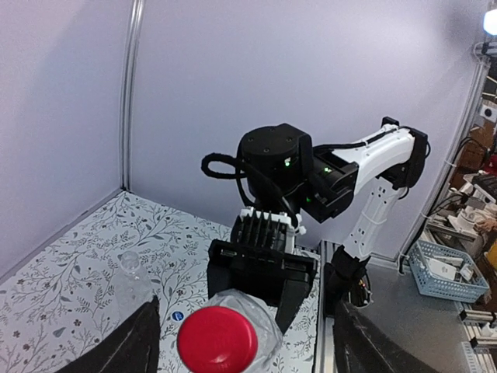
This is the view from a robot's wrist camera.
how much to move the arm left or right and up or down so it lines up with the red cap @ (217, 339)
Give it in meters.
Left by 0.011 m, down by 0.005 m.

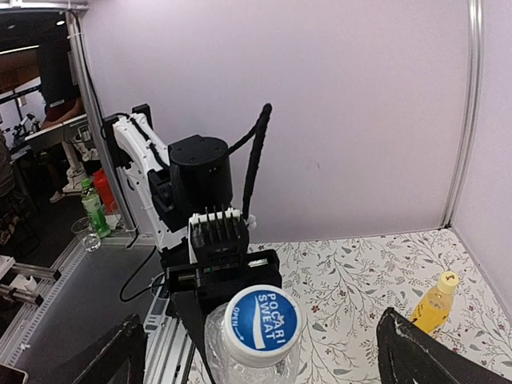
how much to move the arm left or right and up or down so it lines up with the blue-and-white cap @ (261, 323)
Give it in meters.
Right by 0.000 m, up by 0.004 m.

